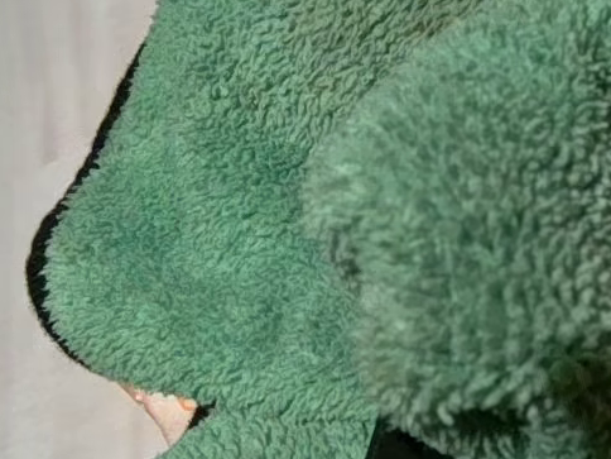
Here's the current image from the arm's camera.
camera range to the spot at column 28, row 97: 195 millimeters.
the spot at column 236, row 305 depth: 127 millimeters.
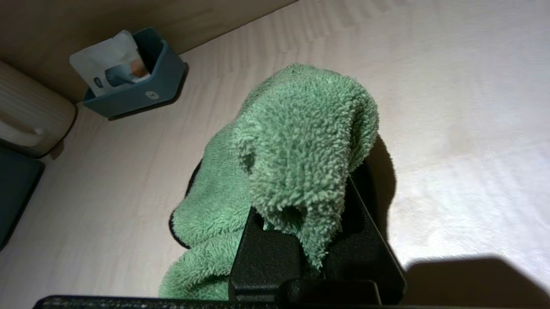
camera range to the sachet seen at column 112, row 65: 281 millimeters.
the blue holder seen at column 142, row 89 depth: 284 millimeters.
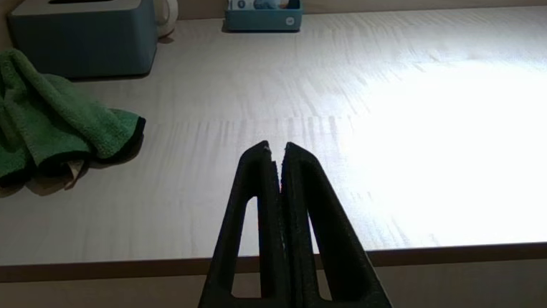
camera range to the worktop seen at column 196, row 209: 398 millimeters.
the spot at column 479, row 187 depth: 431 millimeters.
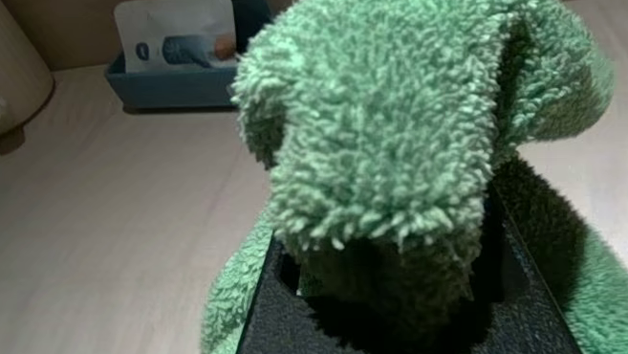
camera range to the spot at column 214, row 193: 382 millimeters.
the spot at column 140, row 288 depth: 344 millimeters.
